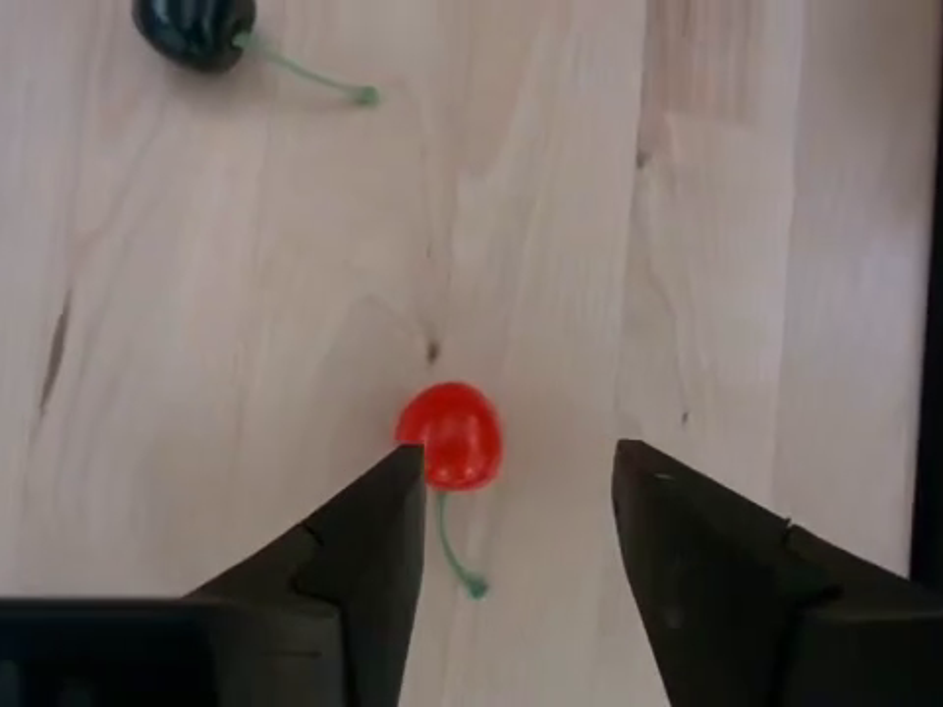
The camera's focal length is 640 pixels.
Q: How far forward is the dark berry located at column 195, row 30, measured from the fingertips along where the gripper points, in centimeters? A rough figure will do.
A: about 6 centimeters
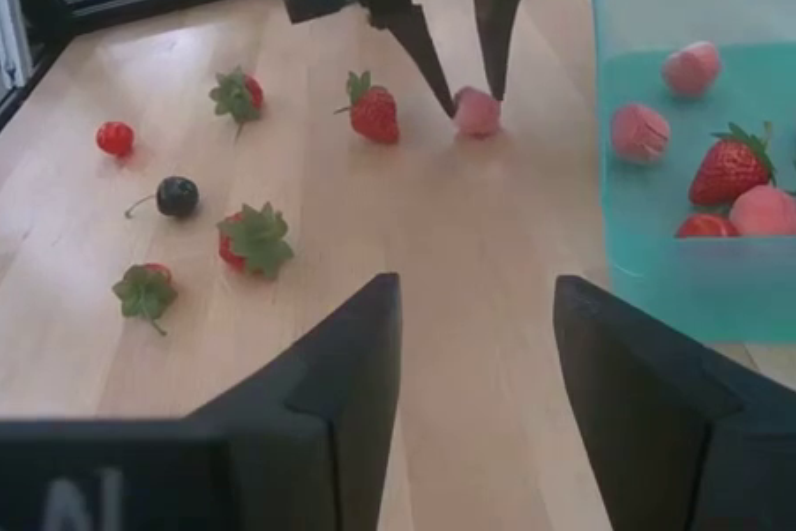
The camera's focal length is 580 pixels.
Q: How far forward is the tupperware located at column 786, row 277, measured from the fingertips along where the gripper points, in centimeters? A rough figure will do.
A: about 8 centimeters
